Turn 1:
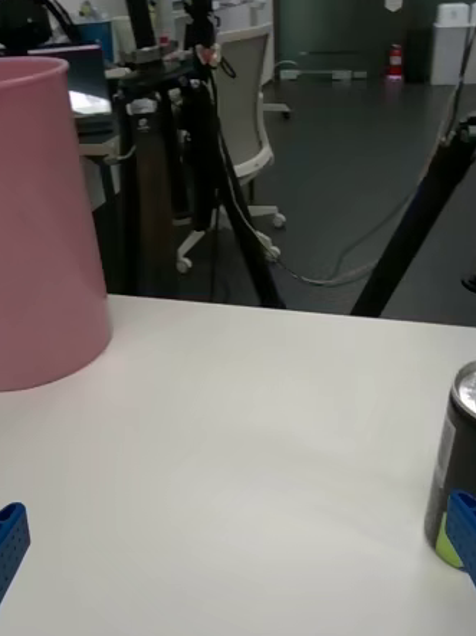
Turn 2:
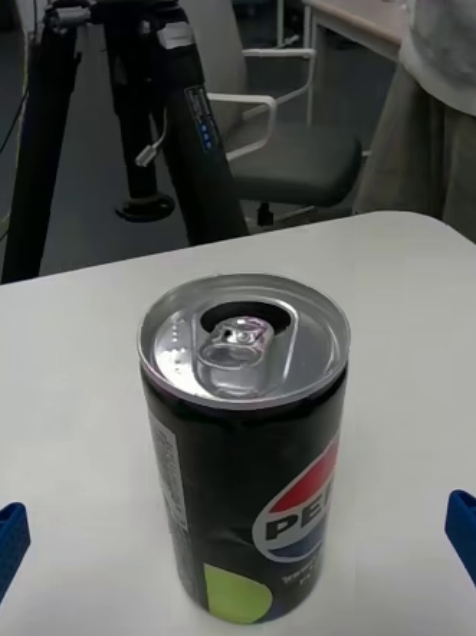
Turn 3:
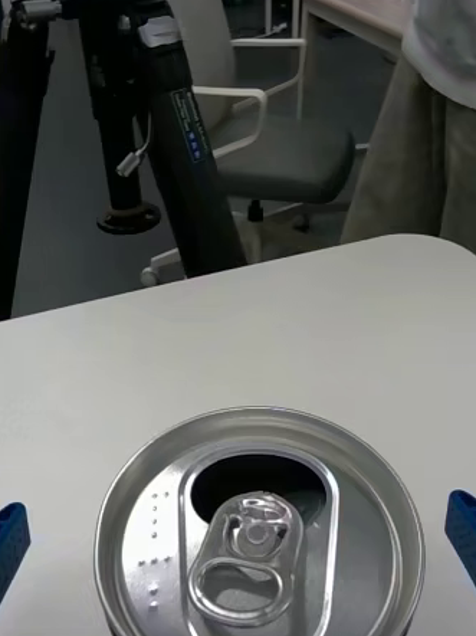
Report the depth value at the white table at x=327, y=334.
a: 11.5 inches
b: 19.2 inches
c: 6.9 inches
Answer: a: 11.5 inches
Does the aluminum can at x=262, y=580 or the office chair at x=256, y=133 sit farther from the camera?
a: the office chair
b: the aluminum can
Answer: a: the office chair
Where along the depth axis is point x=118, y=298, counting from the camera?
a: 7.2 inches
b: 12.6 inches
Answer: b: 12.6 inches
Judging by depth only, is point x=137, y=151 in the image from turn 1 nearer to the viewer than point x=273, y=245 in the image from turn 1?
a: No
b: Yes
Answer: b: Yes
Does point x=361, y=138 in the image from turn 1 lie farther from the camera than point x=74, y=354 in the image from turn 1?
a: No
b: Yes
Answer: b: Yes
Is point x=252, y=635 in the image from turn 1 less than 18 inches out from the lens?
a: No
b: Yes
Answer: b: Yes
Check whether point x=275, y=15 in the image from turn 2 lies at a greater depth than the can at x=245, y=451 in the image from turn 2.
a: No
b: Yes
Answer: b: Yes
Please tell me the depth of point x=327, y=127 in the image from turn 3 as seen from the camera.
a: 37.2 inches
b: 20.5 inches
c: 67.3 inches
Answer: c: 67.3 inches
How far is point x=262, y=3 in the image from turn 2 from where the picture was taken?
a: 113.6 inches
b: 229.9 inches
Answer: b: 229.9 inches
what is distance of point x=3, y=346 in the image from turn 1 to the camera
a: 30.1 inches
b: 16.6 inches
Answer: b: 16.6 inches
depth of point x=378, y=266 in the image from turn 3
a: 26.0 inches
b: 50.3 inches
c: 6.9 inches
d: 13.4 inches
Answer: d: 13.4 inches
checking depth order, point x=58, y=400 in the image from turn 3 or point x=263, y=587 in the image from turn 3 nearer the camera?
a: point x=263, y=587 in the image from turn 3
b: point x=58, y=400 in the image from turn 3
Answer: a: point x=263, y=587 in the image from turn 3
